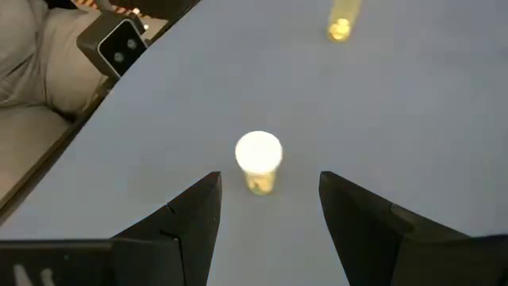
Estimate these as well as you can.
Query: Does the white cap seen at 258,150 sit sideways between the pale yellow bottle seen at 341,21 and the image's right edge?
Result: No
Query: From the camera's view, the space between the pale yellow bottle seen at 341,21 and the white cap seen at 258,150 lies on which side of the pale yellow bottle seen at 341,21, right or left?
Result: Left
